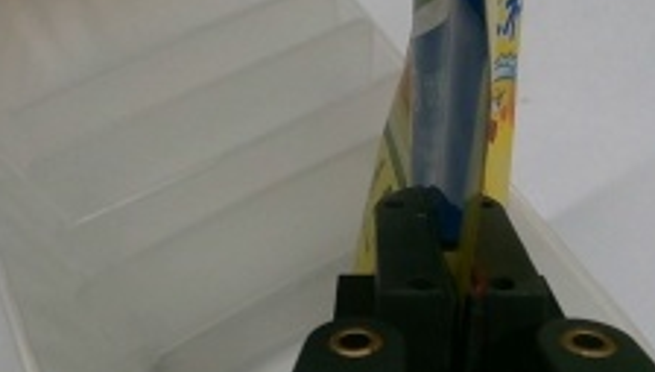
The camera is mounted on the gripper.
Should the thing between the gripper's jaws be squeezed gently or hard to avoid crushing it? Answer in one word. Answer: Gently
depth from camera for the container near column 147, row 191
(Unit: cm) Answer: 20.2 cm
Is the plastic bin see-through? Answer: Yes, it's translucent.
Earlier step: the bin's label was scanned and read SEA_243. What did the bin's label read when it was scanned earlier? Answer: The bin's label read SEA_243.
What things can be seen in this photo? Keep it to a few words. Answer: Dark gripper, yellow-and-blue packaged item, clear plastic bin
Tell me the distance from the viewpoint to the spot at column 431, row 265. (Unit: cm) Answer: 8.6 cm
